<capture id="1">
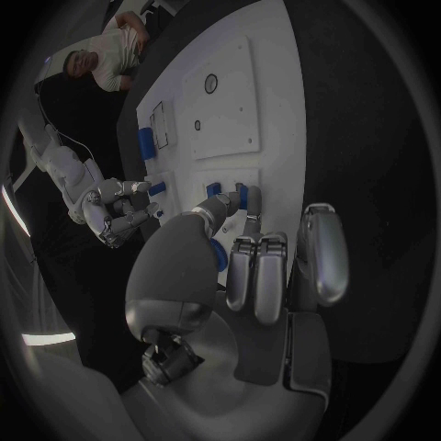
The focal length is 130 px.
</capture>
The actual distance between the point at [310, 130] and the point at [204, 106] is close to 12.8 cm.
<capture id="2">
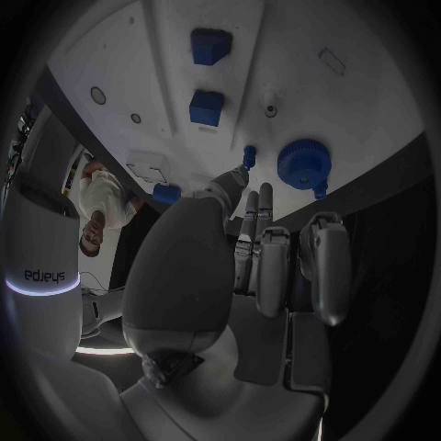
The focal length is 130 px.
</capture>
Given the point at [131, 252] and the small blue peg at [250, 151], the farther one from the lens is the point at [131, 252].
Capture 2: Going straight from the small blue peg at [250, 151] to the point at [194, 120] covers 6.7 cm.
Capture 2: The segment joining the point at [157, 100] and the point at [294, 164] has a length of 13.6 cm.
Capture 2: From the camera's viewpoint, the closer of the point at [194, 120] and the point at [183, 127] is the point at [194, 120].
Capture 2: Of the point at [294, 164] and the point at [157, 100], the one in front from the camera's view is the point at [157, 100].
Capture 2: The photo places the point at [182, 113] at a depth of 9.0 cm.
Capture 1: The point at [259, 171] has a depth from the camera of 13.4 cm.
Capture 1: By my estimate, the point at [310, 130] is 9.3 cm from the camera.
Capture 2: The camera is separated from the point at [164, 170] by 17.2 cm.
